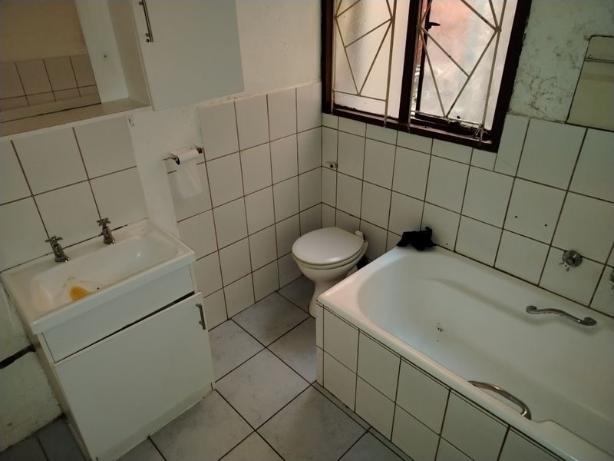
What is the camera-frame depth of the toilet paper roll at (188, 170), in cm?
192.6
